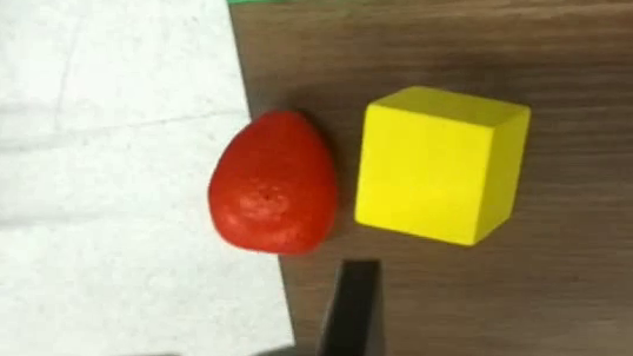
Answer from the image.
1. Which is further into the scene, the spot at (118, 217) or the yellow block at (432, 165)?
the spot at (118, 217)
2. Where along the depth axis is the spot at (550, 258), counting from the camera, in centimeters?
28.9 cm
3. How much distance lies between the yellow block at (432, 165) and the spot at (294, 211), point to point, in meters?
0.051 m
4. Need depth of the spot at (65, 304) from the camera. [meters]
1.309 m
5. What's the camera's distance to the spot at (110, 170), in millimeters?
1197 mm
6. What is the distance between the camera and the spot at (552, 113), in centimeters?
27.1 cm
